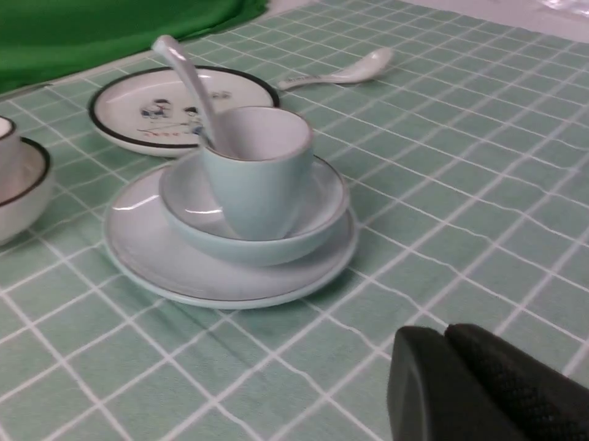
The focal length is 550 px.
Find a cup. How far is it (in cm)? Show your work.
Location: (257, 175)
Edge pixels: (206, 173), (308, 173)
Apparent size = 308 - 206 = 102 px
Actual size ~ 6.5 cm
Distance from the camera = focal length * actual size / apparent size = 550 * 6.5 / 102 = 35.0 cm
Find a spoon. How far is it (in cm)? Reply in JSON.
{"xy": [361, 72], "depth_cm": 62.8}
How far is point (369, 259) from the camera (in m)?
0.392
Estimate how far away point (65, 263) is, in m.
0.393
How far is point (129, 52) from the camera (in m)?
0.713
